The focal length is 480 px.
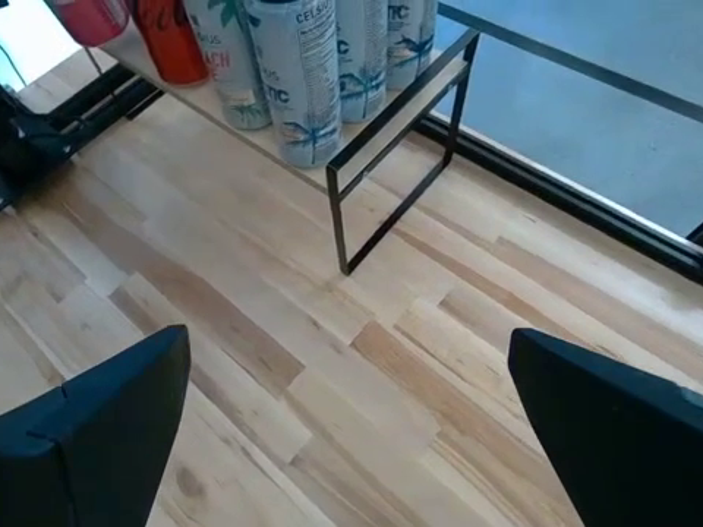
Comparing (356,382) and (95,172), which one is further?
(95,172)

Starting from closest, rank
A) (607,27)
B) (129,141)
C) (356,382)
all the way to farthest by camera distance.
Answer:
(356,382), (129,141), (607,27)

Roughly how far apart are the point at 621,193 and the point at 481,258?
1.31 m

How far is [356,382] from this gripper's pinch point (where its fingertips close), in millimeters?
373

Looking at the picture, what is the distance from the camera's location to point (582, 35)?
196.8 cm

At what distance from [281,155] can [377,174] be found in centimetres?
20.0

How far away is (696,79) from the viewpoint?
5.973ft

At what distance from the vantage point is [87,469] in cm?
6.2

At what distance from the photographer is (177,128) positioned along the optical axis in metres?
0.65

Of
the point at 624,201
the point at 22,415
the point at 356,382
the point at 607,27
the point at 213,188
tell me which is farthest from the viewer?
the point at 607,27

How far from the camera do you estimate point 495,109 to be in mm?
1796

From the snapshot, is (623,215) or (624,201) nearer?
(623,215)

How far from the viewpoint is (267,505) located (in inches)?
16.51

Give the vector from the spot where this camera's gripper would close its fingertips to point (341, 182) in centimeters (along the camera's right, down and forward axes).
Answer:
(-1.1, -8.4, 27.6)

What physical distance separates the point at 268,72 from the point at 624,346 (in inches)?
16.32

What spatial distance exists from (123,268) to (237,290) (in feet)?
0.48

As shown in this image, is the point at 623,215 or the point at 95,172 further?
the point at 95,172

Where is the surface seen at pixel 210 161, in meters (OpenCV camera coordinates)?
(-0.186, -0.134, 0.613)

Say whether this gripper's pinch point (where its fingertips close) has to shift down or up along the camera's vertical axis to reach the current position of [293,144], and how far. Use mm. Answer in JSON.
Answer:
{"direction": "up", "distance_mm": 116}

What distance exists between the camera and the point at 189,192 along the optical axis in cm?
59.0

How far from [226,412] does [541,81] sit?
1.83 metres

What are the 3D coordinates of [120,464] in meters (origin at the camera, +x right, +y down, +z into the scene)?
(-0.036, 0.031, 0.071)

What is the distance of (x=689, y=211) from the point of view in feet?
5.09

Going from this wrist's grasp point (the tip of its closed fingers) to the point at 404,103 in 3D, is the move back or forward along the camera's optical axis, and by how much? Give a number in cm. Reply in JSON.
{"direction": "forward", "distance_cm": 28.8}

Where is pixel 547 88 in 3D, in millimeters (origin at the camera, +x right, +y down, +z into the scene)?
(732, -660, 1836)

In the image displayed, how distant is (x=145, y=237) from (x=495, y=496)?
0.46 m

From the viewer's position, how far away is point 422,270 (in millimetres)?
526
